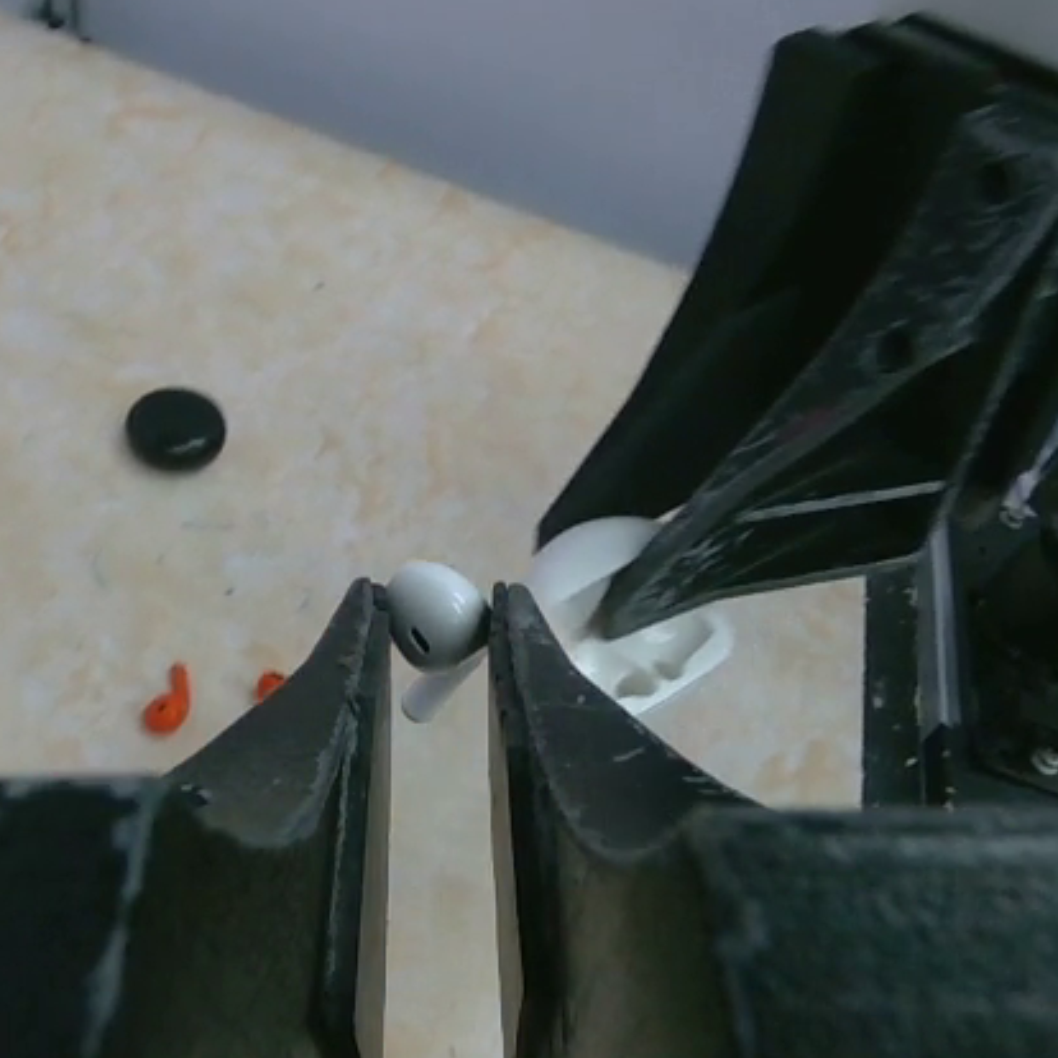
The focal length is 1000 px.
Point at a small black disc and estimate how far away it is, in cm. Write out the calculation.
Pixel: (175, 428)
Endpoints: (126, 430), (223, 430)
Size in pixels = 223 - 126 = 97 px
Actual size: about 4.6 cm
Distance = focal length * actual size / size in pixels = 1000 * 4.6 / 97 = 47.4 cm
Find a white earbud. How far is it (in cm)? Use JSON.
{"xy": [435, 606], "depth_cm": 13.8}
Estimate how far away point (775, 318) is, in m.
0.215
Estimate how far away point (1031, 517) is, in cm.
59.8
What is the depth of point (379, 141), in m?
0.806
